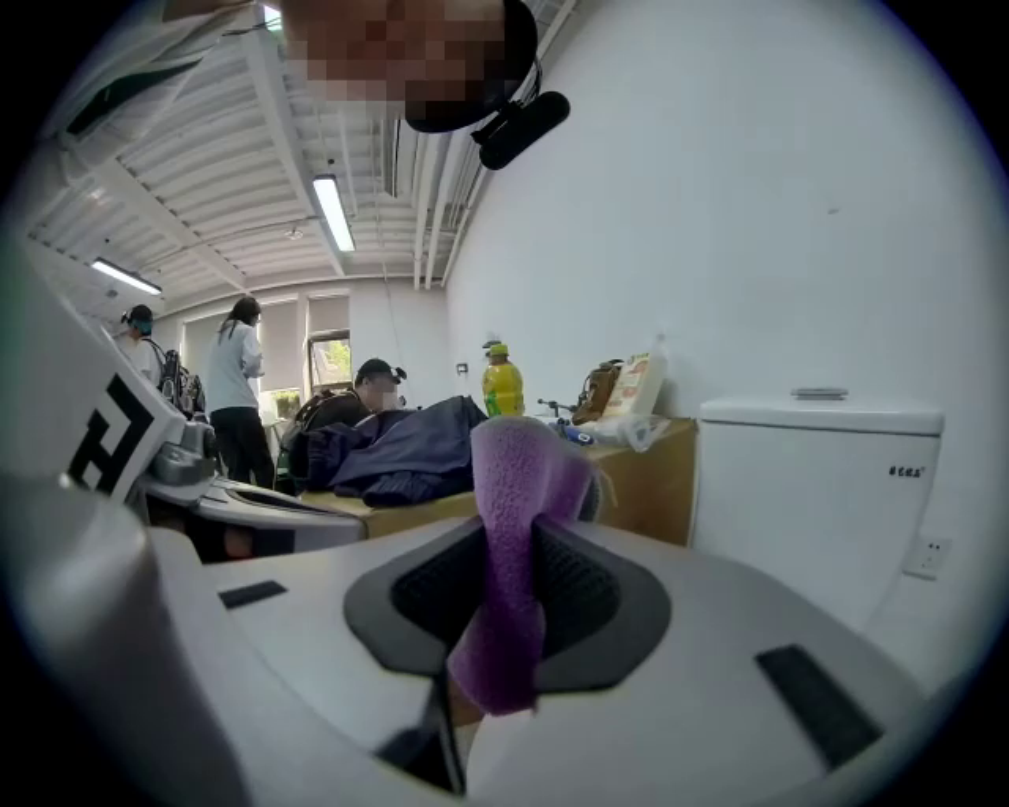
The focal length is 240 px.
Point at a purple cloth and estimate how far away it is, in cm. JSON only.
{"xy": [527, 472], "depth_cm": 10.3}
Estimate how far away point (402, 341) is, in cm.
321.6
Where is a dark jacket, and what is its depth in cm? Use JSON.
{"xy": [401, 457], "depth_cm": 30.0}
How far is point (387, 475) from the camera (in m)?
0.275
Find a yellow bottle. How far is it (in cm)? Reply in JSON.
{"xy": [502, 379], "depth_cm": 37.2}
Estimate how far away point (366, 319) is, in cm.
303.0
